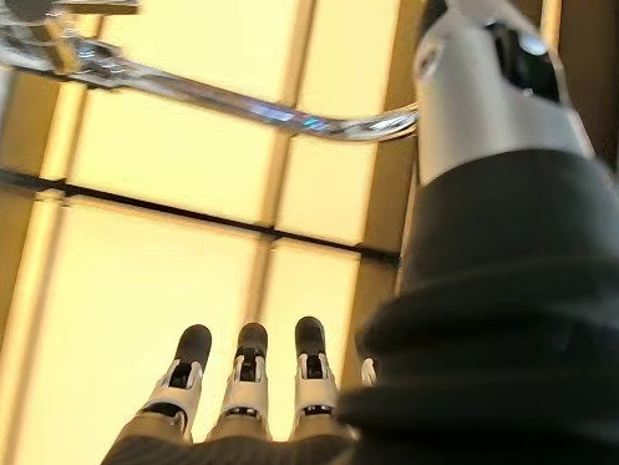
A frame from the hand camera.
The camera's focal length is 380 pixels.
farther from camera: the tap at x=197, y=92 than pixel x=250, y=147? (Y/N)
N.
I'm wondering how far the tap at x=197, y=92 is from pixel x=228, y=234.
Around 15 centimeters.
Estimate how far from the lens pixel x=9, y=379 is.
Around 33 centimeters.
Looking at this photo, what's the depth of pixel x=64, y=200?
Around 35 centimeters.
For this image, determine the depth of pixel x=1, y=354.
Around 33 centimeters.
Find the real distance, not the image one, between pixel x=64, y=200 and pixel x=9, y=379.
Around 18 centimeters.
